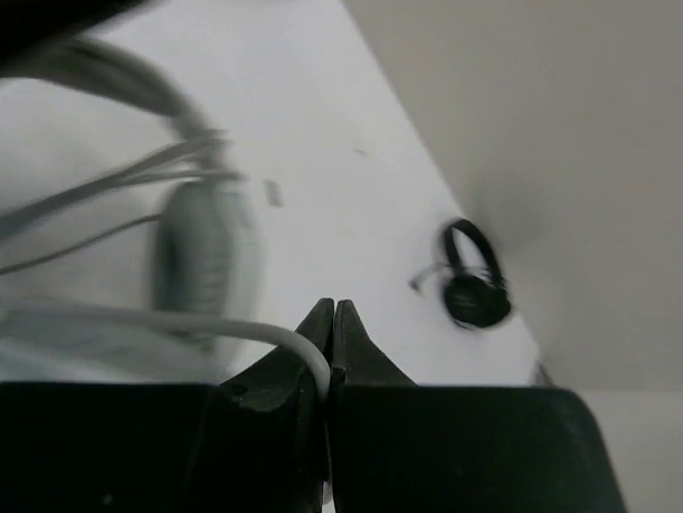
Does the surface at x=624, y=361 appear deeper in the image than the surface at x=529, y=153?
yes
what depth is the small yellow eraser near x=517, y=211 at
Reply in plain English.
I can't answer that: there isn't a small yellow eraser in the photo.
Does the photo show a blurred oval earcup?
yes
